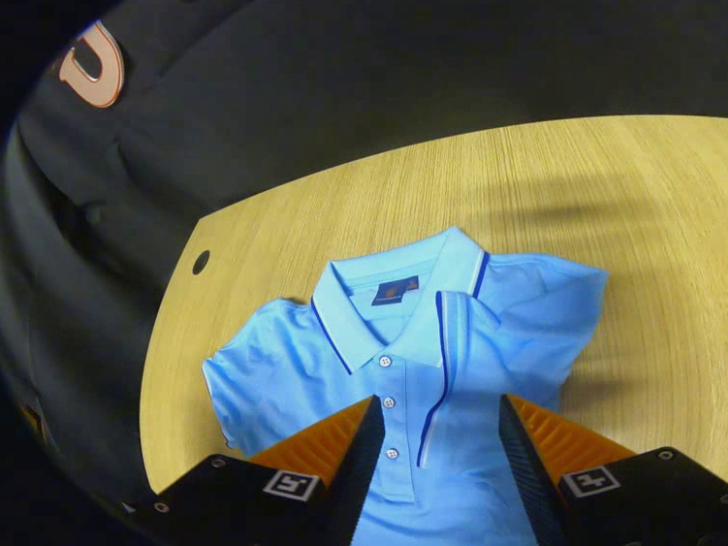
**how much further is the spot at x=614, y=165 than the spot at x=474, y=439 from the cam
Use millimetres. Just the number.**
45

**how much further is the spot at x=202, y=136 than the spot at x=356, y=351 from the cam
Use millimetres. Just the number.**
132

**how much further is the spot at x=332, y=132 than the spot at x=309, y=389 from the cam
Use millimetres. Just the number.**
112

